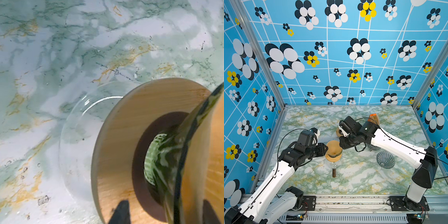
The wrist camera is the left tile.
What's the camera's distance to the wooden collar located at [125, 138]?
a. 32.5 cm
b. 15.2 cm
b
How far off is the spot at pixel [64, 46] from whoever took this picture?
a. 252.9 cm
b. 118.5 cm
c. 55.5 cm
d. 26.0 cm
d
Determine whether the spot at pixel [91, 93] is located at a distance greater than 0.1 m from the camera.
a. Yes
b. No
a
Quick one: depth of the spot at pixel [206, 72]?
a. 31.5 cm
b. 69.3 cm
a
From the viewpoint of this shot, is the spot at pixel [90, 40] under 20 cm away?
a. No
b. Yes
a
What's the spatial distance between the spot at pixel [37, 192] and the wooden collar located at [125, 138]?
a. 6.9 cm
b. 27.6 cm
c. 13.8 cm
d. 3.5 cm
c
